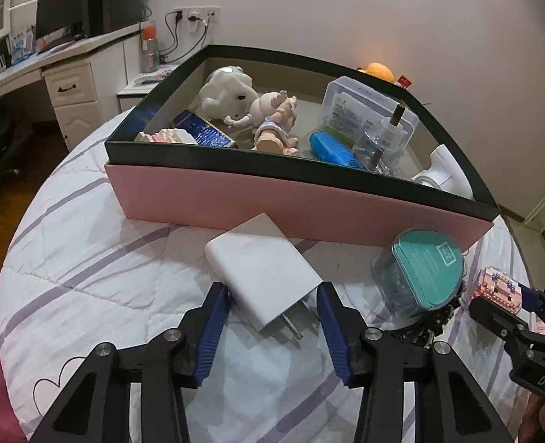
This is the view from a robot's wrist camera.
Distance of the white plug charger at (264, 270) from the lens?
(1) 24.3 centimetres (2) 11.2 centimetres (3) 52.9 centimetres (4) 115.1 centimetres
2

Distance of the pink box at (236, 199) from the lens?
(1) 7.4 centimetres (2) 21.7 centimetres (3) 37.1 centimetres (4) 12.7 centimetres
4

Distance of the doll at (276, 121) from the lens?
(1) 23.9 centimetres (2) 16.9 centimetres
2

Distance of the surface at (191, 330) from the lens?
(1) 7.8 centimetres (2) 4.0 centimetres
1

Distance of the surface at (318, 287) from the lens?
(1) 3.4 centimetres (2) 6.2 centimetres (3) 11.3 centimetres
3

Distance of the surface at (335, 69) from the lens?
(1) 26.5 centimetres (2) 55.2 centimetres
1

